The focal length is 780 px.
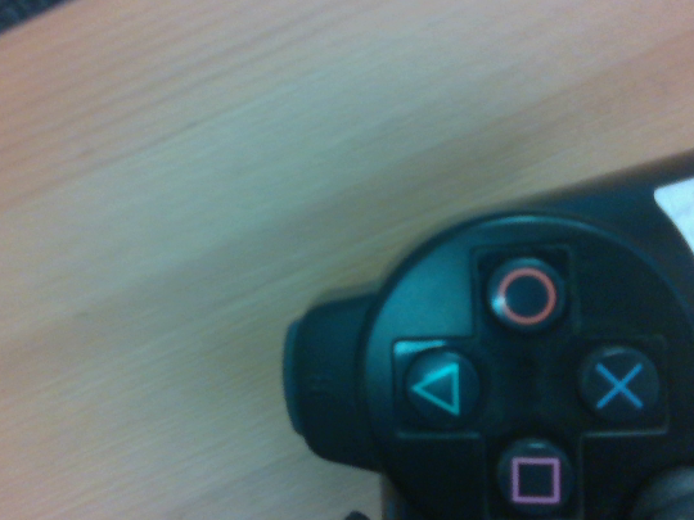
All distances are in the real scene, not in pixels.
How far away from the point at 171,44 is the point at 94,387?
0.08 metres

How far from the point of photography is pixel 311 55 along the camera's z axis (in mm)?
170

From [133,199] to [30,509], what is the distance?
7.6 cm

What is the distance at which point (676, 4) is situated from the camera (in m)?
0.18

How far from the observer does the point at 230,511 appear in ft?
0.59

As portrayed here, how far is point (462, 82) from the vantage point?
0.562 ft

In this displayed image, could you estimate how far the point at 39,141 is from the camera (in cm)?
17.0

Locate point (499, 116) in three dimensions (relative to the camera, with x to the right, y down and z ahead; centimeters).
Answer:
(3.3, -3.2, 17.2)

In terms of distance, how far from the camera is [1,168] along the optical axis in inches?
6.72

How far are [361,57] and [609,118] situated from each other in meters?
0.06

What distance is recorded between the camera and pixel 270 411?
0.18 m

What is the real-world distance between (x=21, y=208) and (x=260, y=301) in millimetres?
57

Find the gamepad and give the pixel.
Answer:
[530, 401]

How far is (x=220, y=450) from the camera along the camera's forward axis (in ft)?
0.59

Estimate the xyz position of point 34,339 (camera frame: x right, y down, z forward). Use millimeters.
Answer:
(-71, 18, 176)
